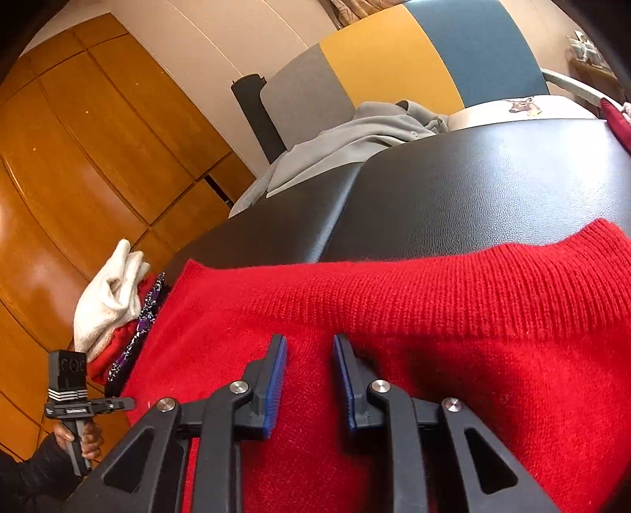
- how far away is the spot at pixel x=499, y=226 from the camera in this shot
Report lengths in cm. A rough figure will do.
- The picture puts the spot at pixel x=499, y=226 at a depth of 14 cm.
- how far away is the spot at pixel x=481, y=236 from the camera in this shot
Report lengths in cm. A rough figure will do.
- The picture puts the spot at pixel x=481, y=236 at a depth of 15 cm.
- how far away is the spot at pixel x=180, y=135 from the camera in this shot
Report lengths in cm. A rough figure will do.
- The picture puts the spot at pixel x=180, y=135 at a depth of 111 cm.
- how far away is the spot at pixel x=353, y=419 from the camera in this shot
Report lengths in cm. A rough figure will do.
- The picture puts the spot at pixel x=353, y=419 at a depth of 7 cm.
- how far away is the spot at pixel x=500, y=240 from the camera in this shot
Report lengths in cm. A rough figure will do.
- The picture puts the spot at pixel x=500, y=240 at a depth of 14 cm.
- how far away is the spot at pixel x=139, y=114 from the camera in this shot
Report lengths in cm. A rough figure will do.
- The picture puts the spot at pixel x=139, y=114 at a depth of 88 cm.
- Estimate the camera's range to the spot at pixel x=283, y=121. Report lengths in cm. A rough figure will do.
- The spot at pixel x=283, y=121 has a depth from the camera of 91 cm.
